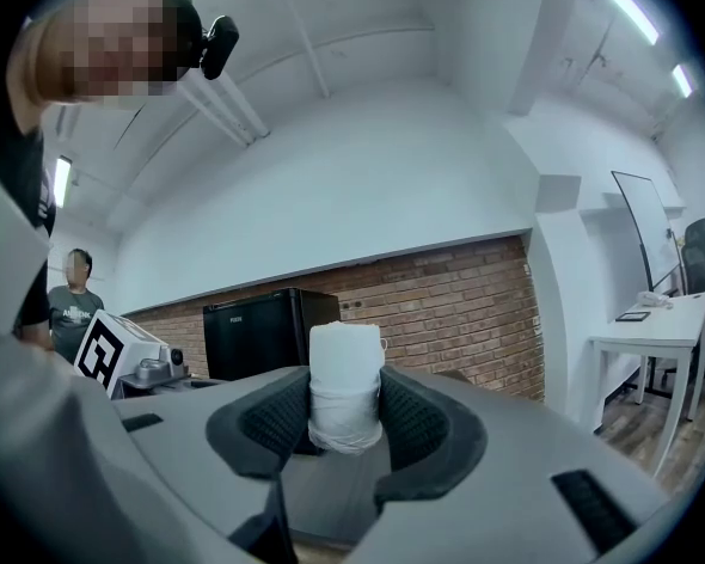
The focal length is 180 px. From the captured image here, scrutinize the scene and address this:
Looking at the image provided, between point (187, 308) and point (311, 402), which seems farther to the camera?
point (187, 308)

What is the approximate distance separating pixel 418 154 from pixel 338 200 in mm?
591

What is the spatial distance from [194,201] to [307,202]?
134.4cm

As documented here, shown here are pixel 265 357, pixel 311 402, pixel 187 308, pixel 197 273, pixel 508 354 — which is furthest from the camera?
pixel 187 308

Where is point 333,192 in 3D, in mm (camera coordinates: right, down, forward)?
(-110, -538, 1016)

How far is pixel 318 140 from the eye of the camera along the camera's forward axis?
43.96 inches

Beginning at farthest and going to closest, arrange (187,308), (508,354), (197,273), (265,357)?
1. (187,308)
2. (197,273)
3. (508,354)
4. (265,357)

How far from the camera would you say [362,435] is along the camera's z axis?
88mm

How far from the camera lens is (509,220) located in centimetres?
78.7

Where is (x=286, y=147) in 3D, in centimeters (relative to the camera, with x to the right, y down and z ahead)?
(-51.8, -106.0, 116.9)

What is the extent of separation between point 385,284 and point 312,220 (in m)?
0.567

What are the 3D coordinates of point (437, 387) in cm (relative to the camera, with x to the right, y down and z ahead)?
(3.8, 4.7, 6.9)

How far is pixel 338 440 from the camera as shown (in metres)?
0.085

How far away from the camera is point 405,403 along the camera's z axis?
7.5cm

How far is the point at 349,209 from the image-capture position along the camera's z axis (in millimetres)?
977

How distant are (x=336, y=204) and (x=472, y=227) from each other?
76.3cm

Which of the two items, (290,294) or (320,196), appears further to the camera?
(320,196)

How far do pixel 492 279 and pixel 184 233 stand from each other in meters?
2.454

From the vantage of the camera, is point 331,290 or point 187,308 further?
point 187,308

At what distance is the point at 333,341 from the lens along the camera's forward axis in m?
0.099

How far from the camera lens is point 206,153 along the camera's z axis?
4.646 feet

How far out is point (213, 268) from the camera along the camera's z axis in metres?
1.140

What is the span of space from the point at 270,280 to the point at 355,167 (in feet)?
2.896
